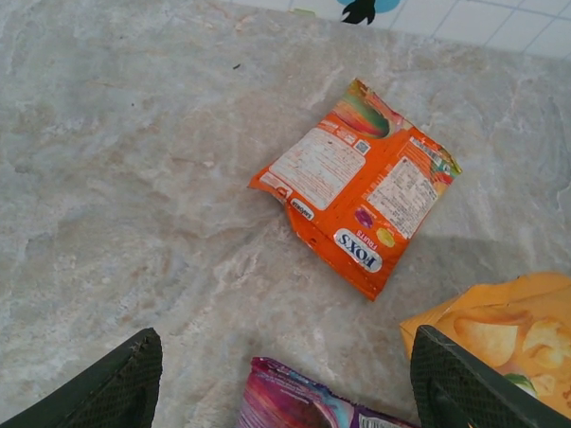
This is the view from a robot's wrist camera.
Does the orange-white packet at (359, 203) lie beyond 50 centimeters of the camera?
no
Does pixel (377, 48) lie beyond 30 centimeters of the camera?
yes
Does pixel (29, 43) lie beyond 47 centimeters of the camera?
no
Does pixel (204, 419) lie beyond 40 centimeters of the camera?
no
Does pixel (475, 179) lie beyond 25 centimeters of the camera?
yes
